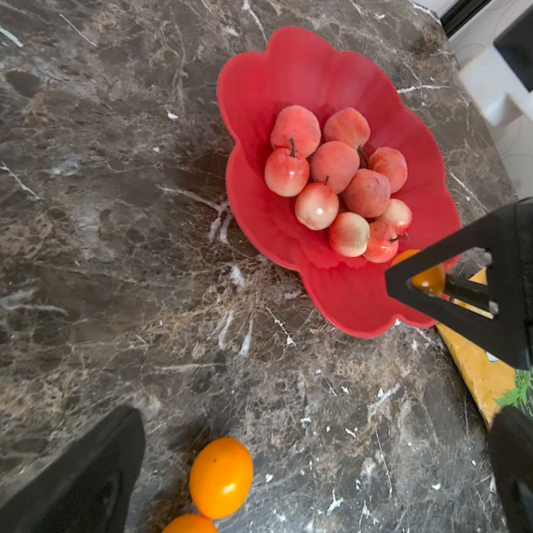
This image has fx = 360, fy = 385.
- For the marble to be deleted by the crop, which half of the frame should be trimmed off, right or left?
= left
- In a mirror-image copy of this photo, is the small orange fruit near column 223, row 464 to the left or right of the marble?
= left
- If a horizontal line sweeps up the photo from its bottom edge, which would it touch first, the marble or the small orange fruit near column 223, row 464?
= the small orange fruit
